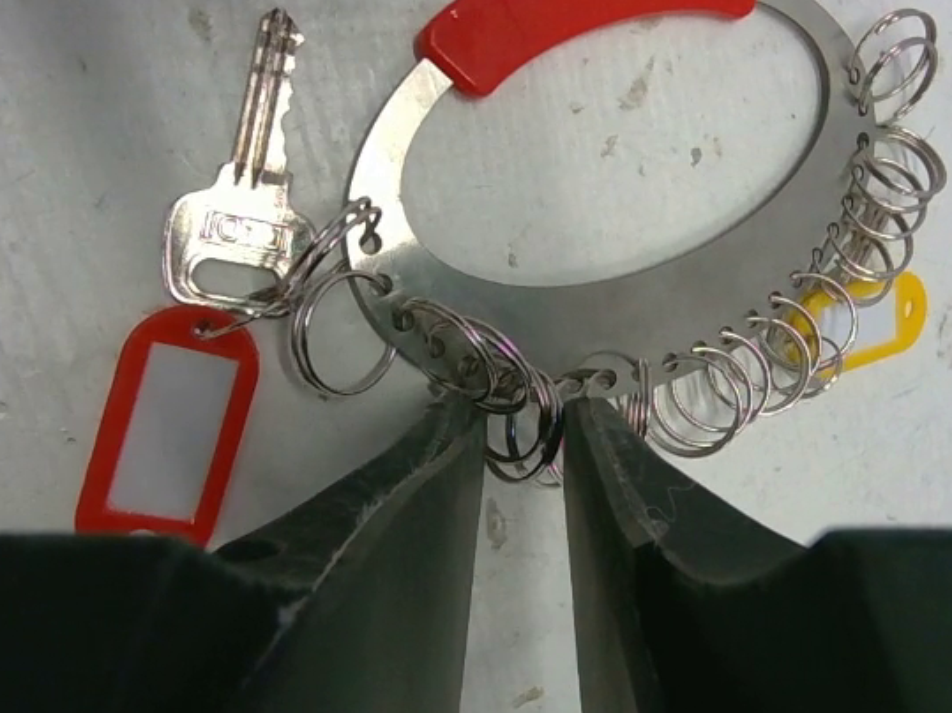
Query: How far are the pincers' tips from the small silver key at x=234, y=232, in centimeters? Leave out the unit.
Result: 6.2
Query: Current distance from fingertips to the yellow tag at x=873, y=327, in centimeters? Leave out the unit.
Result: 10.7
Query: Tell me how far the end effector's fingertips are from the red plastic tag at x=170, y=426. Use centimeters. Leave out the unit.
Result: 6.3
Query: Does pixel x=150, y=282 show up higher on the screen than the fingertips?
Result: yes
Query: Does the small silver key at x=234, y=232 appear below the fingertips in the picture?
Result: no
